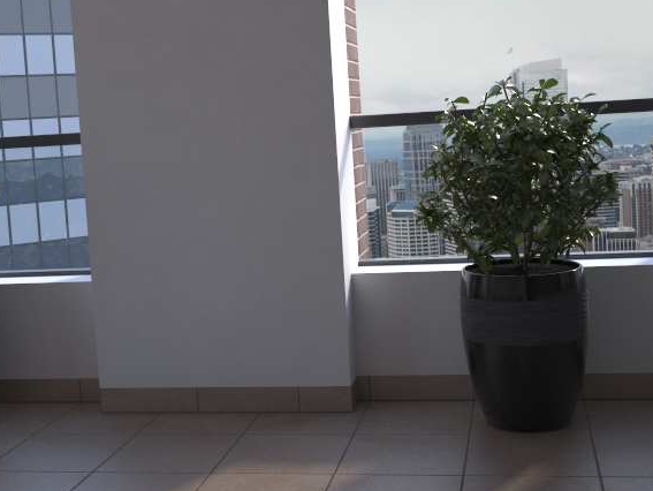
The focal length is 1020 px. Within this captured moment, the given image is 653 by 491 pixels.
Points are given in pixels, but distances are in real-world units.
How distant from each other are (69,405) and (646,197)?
2433mm

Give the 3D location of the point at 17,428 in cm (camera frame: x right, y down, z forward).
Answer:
(-117, 69, 392)

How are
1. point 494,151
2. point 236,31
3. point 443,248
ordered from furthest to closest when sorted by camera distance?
point 443,248, point 236,31, point 494,151

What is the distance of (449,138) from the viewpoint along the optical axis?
400 cm

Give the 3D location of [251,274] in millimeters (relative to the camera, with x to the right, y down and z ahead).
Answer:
(-282, 110, 3861)

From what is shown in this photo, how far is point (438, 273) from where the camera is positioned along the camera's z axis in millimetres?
3882

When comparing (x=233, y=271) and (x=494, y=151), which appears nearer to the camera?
(x=494, y=151)

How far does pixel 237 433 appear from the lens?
3682 millimetres

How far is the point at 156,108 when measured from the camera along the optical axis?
384 cm

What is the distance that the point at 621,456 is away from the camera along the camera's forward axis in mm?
3219

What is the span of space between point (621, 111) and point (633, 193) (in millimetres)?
317

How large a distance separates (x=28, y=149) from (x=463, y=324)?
2028mm

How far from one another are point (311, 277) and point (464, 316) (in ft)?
2.01

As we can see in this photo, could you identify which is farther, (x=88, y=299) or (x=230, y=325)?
(x=88, y=299)

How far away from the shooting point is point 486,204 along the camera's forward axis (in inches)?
136

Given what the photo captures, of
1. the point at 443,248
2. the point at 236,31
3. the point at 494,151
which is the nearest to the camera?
the point at 494,151

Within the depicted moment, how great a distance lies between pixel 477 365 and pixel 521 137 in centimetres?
83

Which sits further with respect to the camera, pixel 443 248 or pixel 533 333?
pixel 443 248

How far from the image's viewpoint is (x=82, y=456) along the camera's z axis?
353 cm

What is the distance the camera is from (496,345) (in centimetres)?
343

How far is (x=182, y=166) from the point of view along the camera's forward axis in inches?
152

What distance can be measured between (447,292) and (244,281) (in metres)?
0.77

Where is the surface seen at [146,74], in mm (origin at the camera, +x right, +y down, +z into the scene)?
(-680, -647, 3832)
